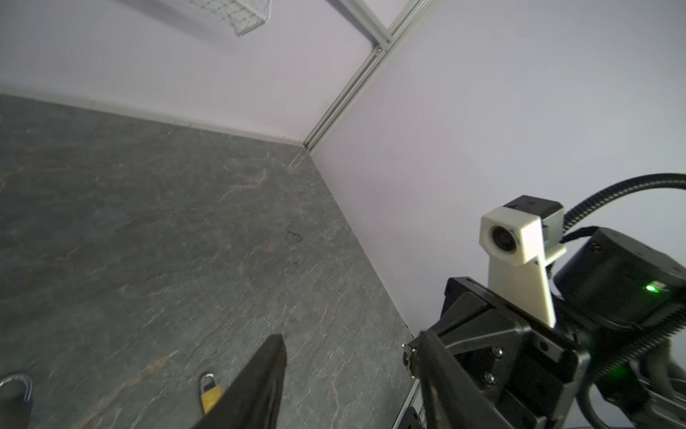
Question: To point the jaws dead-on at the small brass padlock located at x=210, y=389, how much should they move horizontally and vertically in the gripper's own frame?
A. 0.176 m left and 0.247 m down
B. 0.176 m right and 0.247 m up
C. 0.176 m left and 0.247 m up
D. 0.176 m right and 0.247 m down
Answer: A.

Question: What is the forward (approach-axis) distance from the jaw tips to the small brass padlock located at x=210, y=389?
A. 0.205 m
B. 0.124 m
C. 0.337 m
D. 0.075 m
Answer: B.

